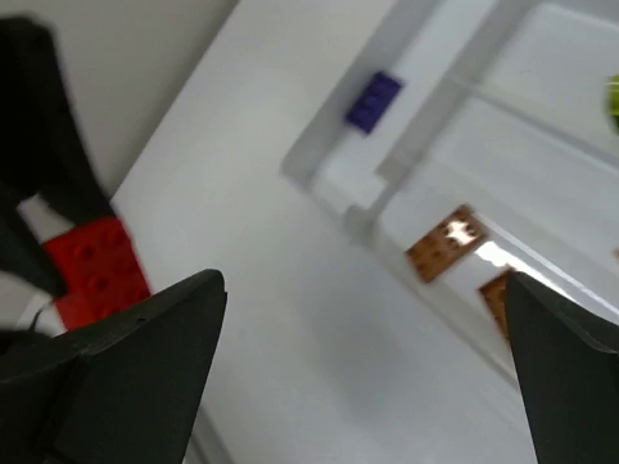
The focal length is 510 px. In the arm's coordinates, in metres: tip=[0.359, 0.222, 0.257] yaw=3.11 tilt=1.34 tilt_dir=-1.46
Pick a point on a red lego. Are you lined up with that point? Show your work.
Red lego: at (93, 255)
Where the gripper would land if lowered straight down: (570, 371)
Offset right in the image ≈ -0.147 m
Offset up in the image ≈ 0.034 m
Image right, in the arm's axes = (cos(yaw), sin(yaw)) = (cos(3.11), sin(3.11)) = (-1.000, 0.032)
Image up, in the arm's axes = (-sin(yaw), cos(yaw)) = (-0.032, -1.000)
Move = offset right × image right + offset up × image up = -0.147 × (-1.000, 0.032) + 0.034 × (-0.032, -1.000) = (0.146, -0.039) m
Goal = tip + move = (0.359, 0.222) + (0.146, -0.039) = (0.505, 0.183) m
Distance to move = √(0.146² + (-0.039)²) = 0.151 m
Lined up (within 0.02 m)? 0.151 ≥ 0.02, so no
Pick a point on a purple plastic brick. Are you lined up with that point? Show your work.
Purple plastic brick: at (384, 88)
Where the gripper would land if lowered straight down: (570, 371)
Offset right in the image ≈ -0.133 m
Offset up in the image ≈ 0.276 m
Image right, in the arm's axes = (cos(yaw), sin(yaw)) = (cos(3.11), sin(3.11)) = (-1.000, 0.032)
Image up, in the arm's axes = (-sin(yaw), cos(yaw)) = (-0.032, -1.000)
Move = offset right × image right + offset up × image up = -0.133 × (-1.000, 0.032) + 0.276 × (-0.032, -1.000) = (0.124, -0.280) m
Goal = tip + move = (0.359, 0.222) + (0.124, -0.280) = (0.483, -0.058) m
Distance to move = √(0.124² + (-0.280)²) = 0.306 m
Lined up (within 0.02 m)? 0.306 ≥ 0.02, so no
